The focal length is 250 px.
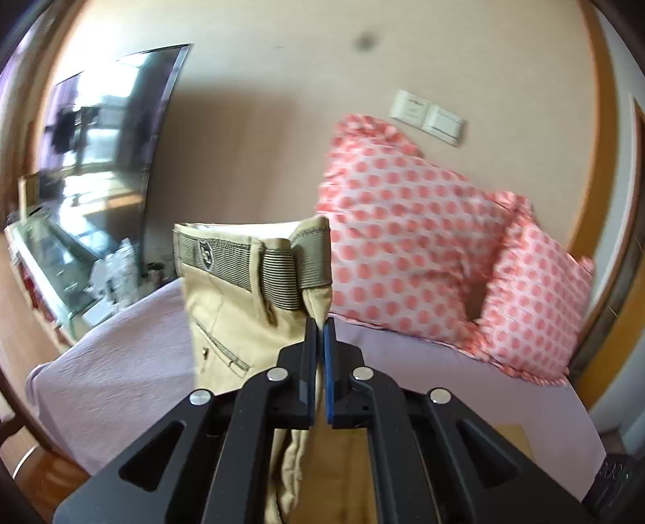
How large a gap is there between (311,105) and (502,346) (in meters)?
0.735

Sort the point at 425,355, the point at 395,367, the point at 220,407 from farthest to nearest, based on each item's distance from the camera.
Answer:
the point at 425,355 → the point at 395,367 → the point at 220,407

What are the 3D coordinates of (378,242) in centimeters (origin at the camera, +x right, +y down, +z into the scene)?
(10.7, -3.7, 46.5)

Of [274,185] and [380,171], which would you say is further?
[274,185]

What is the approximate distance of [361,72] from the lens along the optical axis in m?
0.472

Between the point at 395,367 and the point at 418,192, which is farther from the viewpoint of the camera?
the point at 418,192

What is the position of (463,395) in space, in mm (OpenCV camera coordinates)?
(255, 240, 350)

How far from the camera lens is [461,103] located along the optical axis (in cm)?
45.0

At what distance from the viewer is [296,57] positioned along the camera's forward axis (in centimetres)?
47.9

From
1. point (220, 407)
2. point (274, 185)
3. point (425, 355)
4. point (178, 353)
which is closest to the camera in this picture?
point (220, 407)

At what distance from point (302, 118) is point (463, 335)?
635mm

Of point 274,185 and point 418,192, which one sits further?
point 274,185

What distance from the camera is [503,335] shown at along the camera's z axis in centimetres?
45.2

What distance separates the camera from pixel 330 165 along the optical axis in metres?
0.559

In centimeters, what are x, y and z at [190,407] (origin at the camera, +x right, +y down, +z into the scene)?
(-3.9, 4.2, 5.6)

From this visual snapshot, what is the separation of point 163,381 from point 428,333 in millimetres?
462

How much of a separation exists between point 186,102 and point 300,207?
502 mm

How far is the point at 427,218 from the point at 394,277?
143 mm

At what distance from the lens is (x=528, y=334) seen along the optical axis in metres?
0.414

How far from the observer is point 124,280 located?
20.45 inches

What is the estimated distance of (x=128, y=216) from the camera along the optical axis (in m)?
0.544

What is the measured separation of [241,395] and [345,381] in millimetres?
35

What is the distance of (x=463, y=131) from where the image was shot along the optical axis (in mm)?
476
